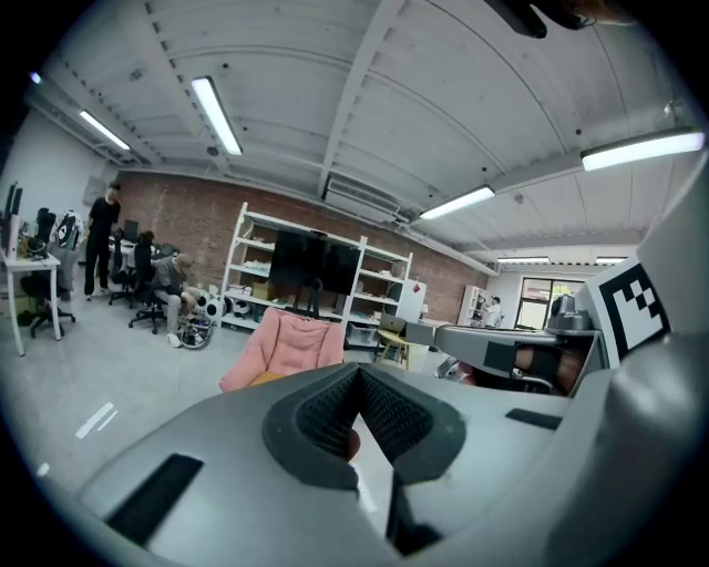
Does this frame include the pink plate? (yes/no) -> No.
Where in the image do you see a chair, and how far from the camera (in feet)? -> (289,347), 3.7 ft
